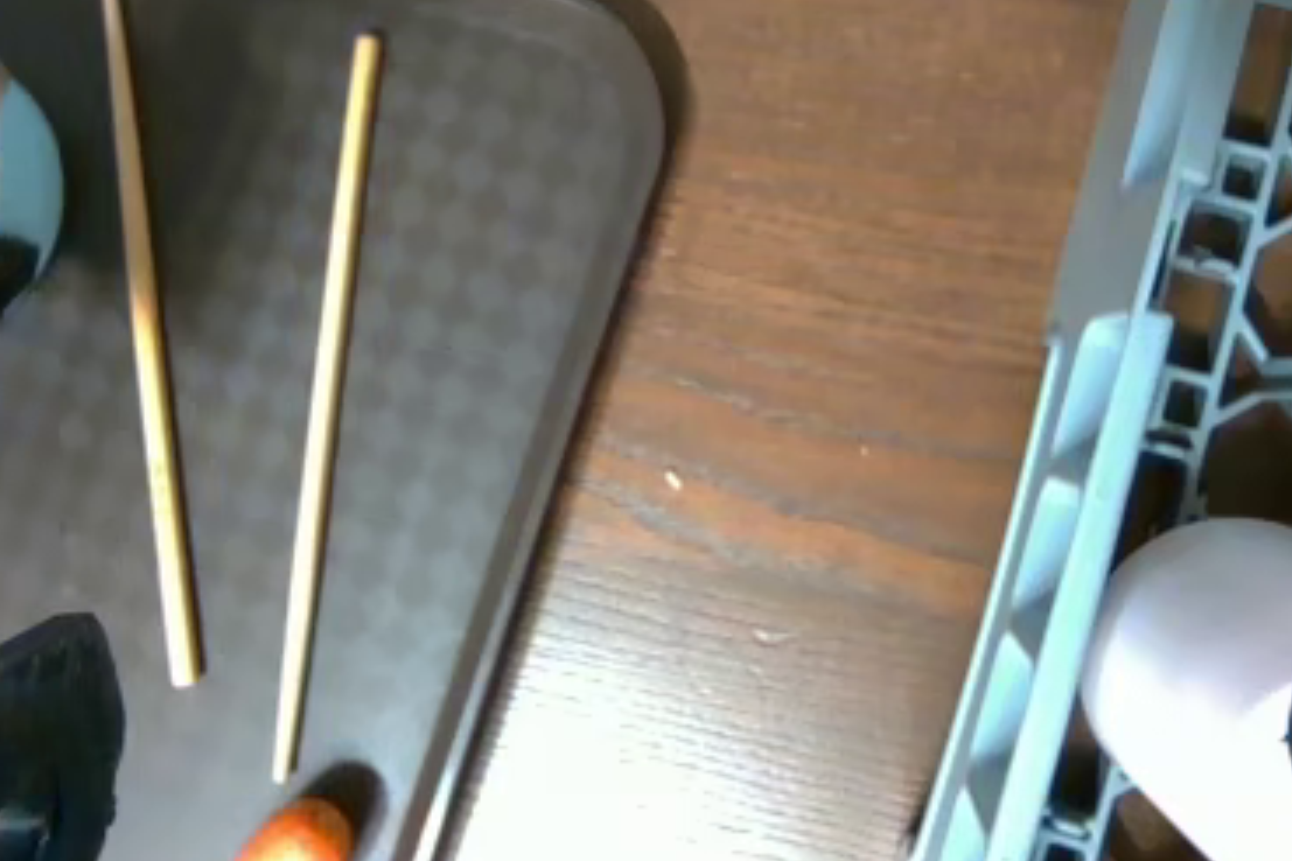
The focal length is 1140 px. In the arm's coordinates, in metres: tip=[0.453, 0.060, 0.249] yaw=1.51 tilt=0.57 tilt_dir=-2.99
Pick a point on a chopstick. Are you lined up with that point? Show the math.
Chopstick: at (176, 579)
Spot straight below the gripper: (841, 516)
Gap right in the picture ≈ -0.218 m
Gap up in the picture ≈ -0.023 m
Picture right, in the arm's axes = (cos(yaw), sin(yaw)) = (cos(1.51), sin(1.51)) = (0.061, 0.998)
Picture up, in the arm's axes = (-sin(yaw), cos(yaw)) = (-0.998, 0.061)
Move = gap right × picture right + gap up × picture up = -0.218 × (0.061, 0.998) + (-0.023) × (-0.998, 0.061) = (0.010, -0.219) m
Target = tip + move = (0.453, 0.060) + (0.010, -0.219) = (0.463, -0.159) m
Distance to move = √(0.010² + (-0.219)²) = 0.219 m
Lined up (within 0.02 m)? 0.219 ≥ 0.02, so no
